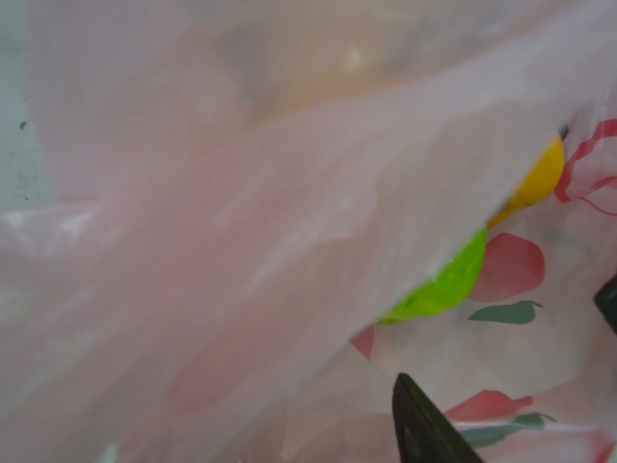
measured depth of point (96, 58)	13 cm
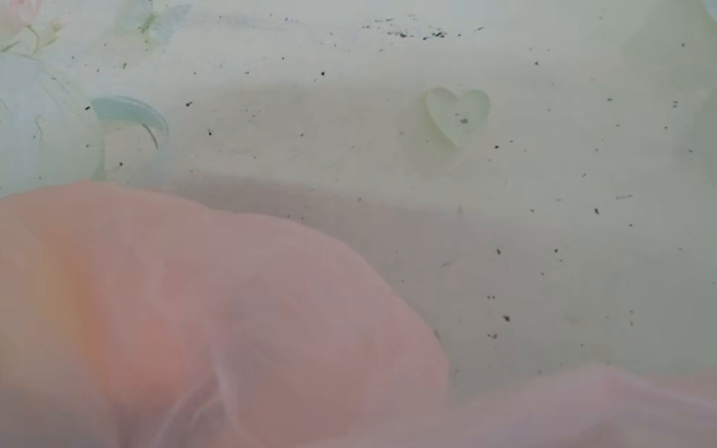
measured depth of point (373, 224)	25 cm
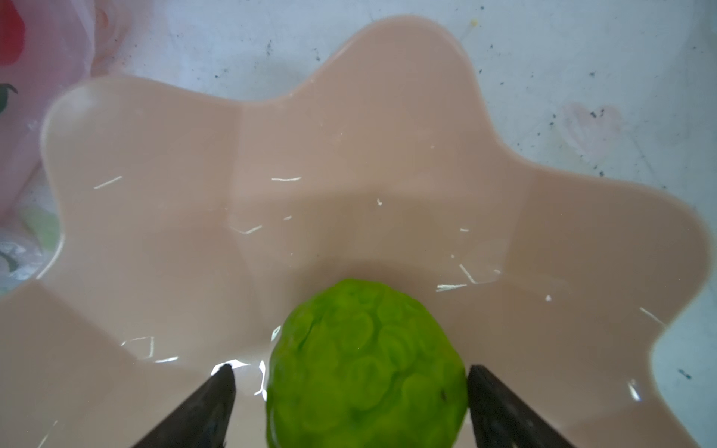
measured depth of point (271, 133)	9 cm
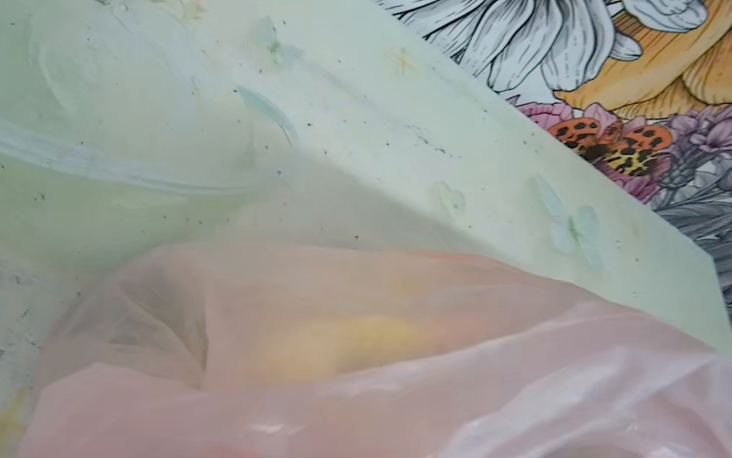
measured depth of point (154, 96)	30 cm
